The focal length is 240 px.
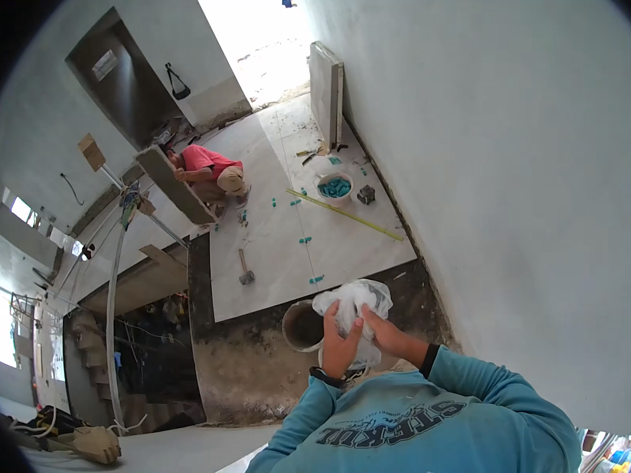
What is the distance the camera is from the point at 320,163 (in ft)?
6.06

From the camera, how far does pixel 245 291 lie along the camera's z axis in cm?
154.4

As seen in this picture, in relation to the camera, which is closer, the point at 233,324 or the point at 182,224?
the point at 233,324

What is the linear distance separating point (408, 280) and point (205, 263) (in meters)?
1.43

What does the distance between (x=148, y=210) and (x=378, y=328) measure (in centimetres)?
167.3

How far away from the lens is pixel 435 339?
1.19m

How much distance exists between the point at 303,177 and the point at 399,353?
1659mm

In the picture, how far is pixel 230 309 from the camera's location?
1.50 meters

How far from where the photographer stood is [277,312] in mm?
1458

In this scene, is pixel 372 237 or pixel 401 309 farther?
pixel 372 237

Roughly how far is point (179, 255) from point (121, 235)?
0.97 metres

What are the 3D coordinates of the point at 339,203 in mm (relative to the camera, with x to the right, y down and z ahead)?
(159, -222, 1617)

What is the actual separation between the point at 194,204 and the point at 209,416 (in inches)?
56.43

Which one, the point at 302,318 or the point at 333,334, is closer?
the point at 333,334

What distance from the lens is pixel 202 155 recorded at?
57.44 inches

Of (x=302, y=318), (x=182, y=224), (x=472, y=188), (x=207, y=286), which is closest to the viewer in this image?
(x=472, y=188)

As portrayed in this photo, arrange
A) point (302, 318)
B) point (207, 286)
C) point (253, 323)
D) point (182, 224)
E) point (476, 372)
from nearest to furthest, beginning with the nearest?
point (476, 372)
point (302, 318)
point (253, 323)
point (207, 286)
point (182, 224)

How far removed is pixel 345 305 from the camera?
1.502ft

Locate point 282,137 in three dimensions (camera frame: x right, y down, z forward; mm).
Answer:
(-320, -935, 2158)

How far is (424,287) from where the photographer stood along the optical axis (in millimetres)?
1321

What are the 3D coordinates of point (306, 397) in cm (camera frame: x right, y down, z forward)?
(-2.3, 29.9, 38.3)

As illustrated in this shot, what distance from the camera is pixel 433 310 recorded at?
124.5cm

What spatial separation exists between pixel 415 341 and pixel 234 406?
1432 mm
